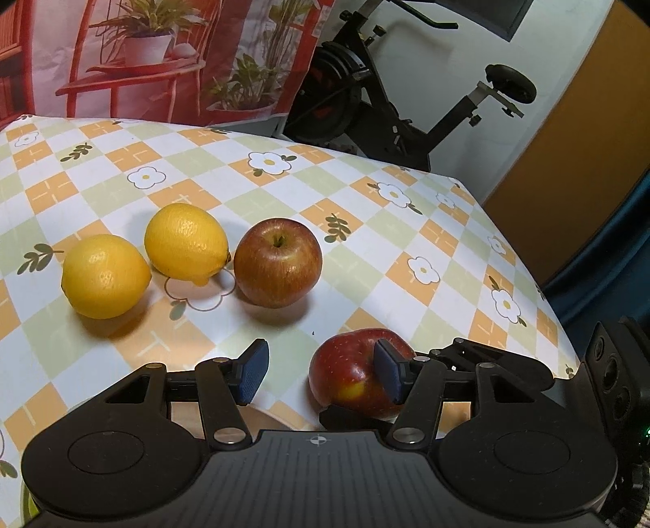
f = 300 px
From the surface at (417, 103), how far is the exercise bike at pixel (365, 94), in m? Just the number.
0.264
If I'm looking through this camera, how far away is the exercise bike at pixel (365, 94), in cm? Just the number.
113.4
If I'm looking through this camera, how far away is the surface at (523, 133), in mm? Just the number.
996
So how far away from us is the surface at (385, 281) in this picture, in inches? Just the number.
11.6
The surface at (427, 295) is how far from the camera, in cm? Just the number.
30.3
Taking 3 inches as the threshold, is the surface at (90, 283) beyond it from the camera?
yes
